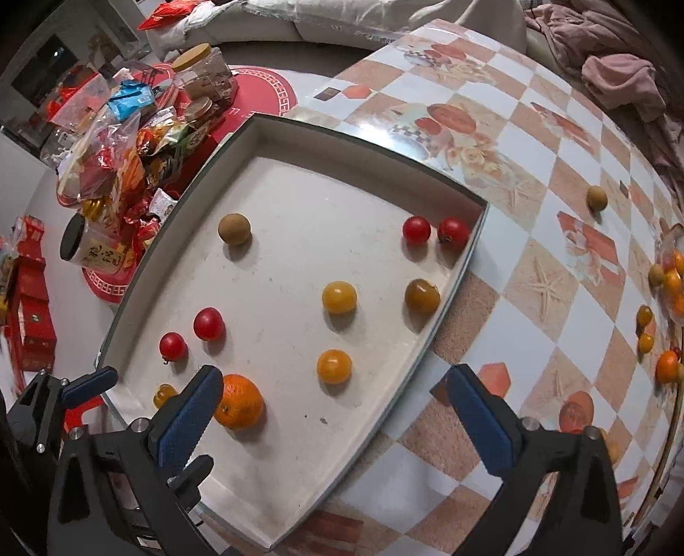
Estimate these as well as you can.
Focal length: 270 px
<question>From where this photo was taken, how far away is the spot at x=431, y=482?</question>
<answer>Estimated at 5.6 in.</answer>
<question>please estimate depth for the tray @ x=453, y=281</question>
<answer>About 6.0 in.</answer>
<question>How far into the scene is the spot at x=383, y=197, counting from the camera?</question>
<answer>Estimated at 7.8 in.</answer>
